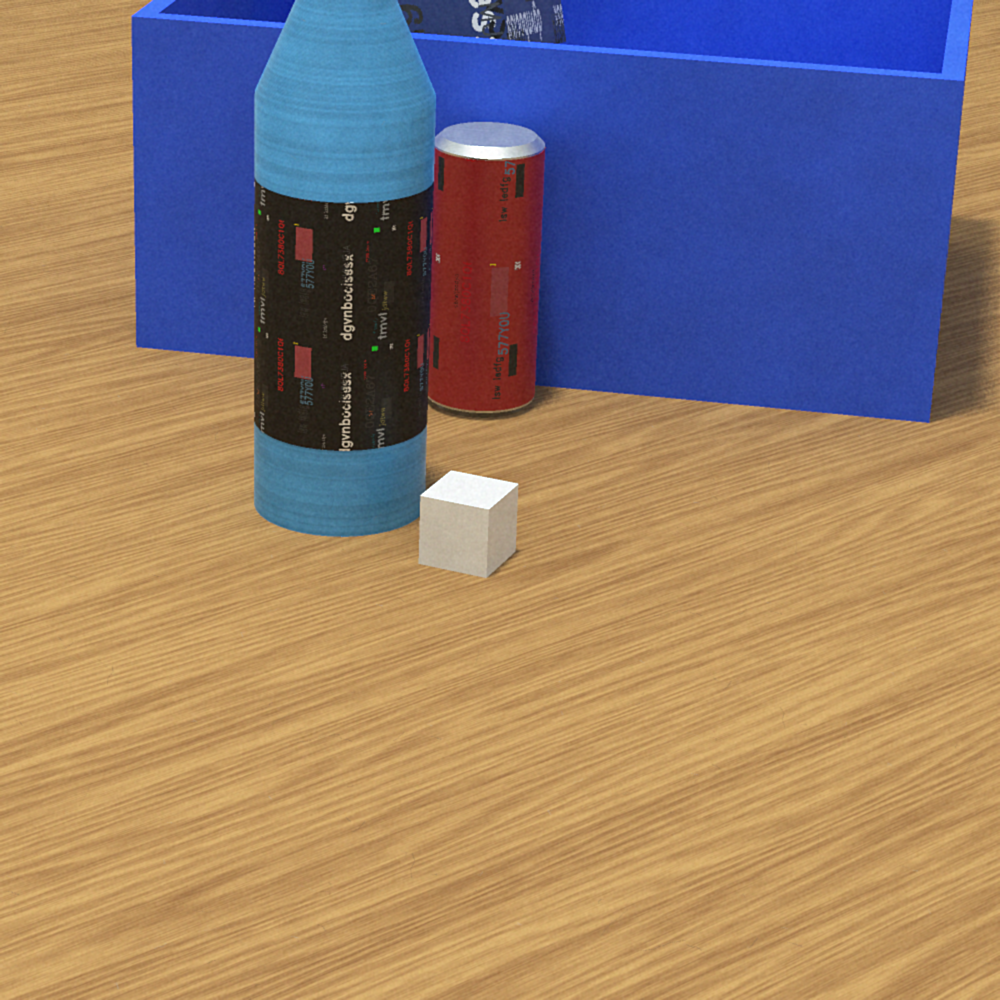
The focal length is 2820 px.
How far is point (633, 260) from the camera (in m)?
1.369
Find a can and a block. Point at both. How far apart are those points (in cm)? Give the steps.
Can: at (485, 268), depth ≈ 132.5 cm
Block: at (468, 523), depth ≈ 118.0 cm
Gap across the image ≈ 11.9 cm
Depth gap = 132.5 - 118.0 = 14.5 cm
Straight-line distance = sqrt(gap across the image^2 + depth gap^2) = sqrt(11.9^2 + 14.5^2) = 18.8 cm
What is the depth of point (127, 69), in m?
1.954
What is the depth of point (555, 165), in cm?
135.8
